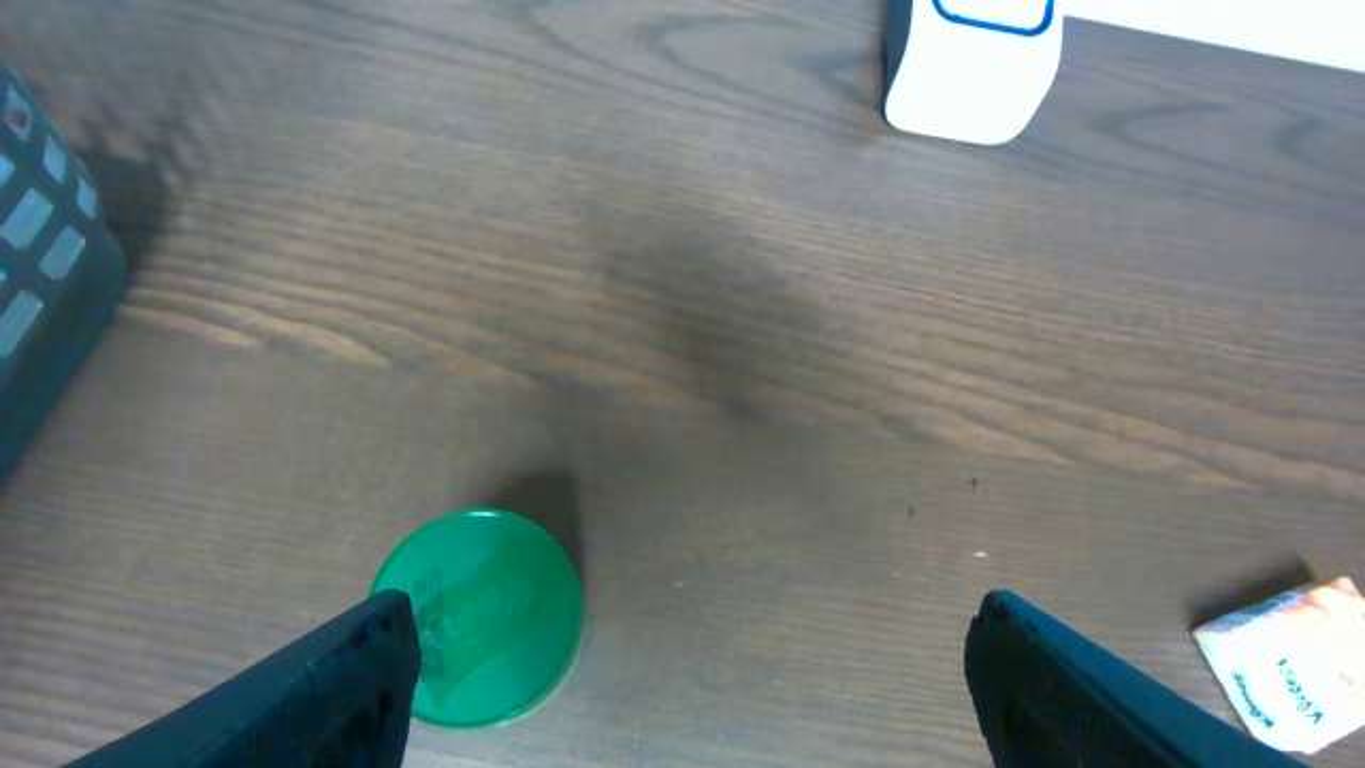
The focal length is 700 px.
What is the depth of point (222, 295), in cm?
32.6
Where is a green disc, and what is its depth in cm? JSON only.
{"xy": [480, 615], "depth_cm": 20.6}
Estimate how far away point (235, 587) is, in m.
0.278
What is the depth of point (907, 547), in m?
0.323
